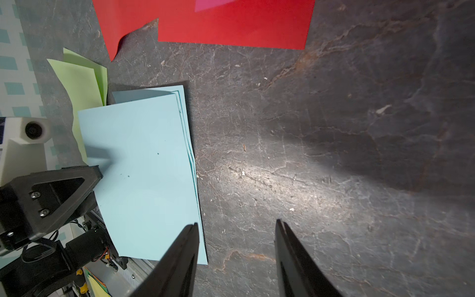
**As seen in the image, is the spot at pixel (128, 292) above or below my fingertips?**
below

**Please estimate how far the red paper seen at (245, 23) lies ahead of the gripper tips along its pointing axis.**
95 mm

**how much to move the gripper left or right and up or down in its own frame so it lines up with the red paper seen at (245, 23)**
8 mm right; 109 mm up

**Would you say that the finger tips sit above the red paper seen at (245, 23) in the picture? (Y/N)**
N

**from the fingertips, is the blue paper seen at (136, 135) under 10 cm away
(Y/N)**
N

